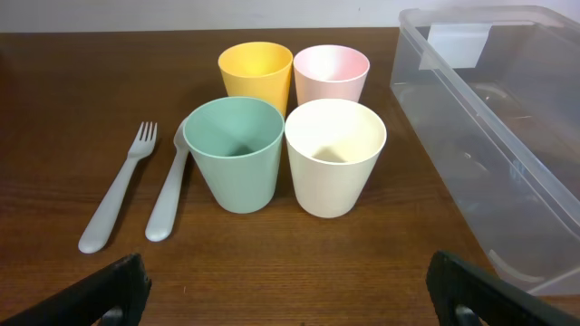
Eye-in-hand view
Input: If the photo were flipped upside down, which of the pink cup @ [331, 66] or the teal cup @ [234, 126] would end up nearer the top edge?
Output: the teal cup
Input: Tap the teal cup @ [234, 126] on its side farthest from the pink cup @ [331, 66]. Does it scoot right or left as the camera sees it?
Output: right
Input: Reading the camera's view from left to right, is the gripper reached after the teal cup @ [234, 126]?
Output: yes
